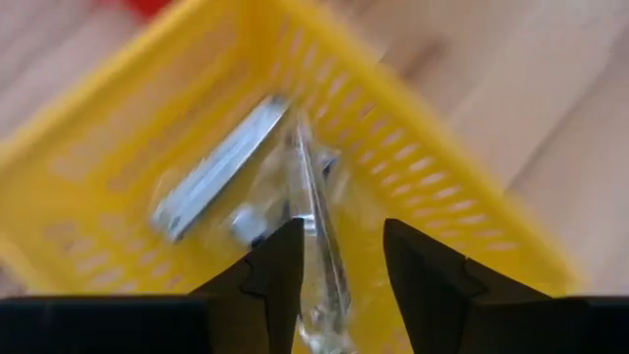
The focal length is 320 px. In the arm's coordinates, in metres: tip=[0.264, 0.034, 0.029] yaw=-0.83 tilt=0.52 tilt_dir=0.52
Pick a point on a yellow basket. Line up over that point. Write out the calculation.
Yellow basket: at (184, 80)
Spot straight below the gripper: (332, 234)
Error right in the image ≈ -0.061 m
Error up in the image ≈ 0.058 m
Image right, in the arm's axes = (cos(yaw), sin(yaw)) = (cos(-0.83), sin(-0.83)) = (0.675, -0.738)
Image up, in the arm's axes = (-sin(yaw), cos(yaw)) = (0.738, 0.675)
Move = error right * image right + error up * image up = -0.061 * (0.675, -0.738) + 0.058 * (0.738, 0.675) = (0.002, 0.084) m
Goal = tip + move = (0.264, 0.034) + (0.002, 0.084) = (0.266, 0.118) m
Distance to move = sqrt(0.002^2 + 0.084^2) = 0.084 m
Lined up before the move (within 0.02 m)? 0.084 >= 0.02, so no
